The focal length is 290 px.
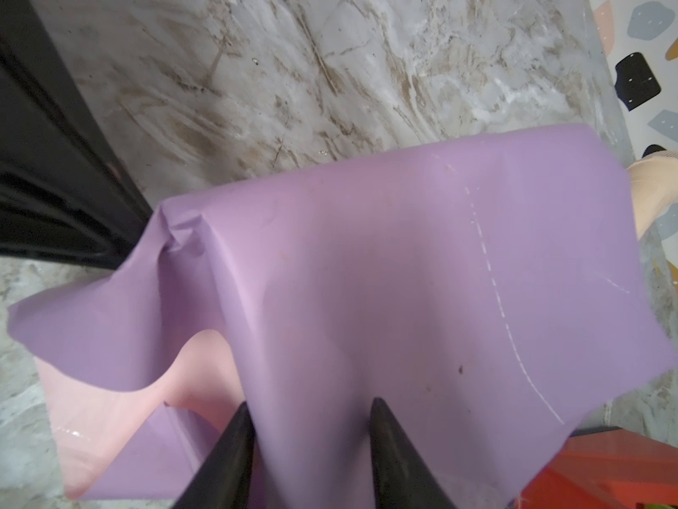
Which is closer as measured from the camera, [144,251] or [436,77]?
[144,251]

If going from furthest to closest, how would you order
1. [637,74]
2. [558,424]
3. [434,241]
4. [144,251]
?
[637,74], [558,424], [434,241], [144,251]

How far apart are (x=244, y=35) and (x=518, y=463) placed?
0.242 metres

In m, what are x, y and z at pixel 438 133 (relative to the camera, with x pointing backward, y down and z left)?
(-0.230, -0.088, -0.076)

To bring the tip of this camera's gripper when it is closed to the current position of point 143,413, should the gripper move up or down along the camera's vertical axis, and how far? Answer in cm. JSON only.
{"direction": "down", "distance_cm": 1.8}

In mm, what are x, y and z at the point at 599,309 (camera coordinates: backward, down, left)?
(-140, 23, -116)

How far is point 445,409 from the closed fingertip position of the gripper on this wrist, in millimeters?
50

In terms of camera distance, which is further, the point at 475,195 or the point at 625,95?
the point at 625,95

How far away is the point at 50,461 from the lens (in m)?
0.110

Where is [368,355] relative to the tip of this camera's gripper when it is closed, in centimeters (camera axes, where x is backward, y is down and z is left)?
(0.0, -1.9, -1.9)

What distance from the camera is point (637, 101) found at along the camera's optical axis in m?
0.389

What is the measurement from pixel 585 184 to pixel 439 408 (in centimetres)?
11.6

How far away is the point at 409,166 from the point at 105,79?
153 millimetres

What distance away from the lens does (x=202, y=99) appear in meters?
0.152

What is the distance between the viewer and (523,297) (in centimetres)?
12.6

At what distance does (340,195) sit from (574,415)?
137 mm

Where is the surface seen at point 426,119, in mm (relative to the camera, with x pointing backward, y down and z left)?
(-225, -97, -65)

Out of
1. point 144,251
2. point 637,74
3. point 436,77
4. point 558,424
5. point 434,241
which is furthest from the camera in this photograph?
point 637,74

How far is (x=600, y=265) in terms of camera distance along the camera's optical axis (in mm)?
141

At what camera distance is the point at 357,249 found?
0.304ft

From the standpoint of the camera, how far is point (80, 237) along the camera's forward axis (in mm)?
75

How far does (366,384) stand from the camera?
9.3 centimetres

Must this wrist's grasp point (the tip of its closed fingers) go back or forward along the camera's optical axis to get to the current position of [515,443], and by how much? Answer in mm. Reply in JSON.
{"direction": "forward", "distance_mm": 26}

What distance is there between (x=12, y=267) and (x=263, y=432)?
0.131m

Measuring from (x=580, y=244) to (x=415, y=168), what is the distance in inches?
3.52

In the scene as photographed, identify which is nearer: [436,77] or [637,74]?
[436,77]

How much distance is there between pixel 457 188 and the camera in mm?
112
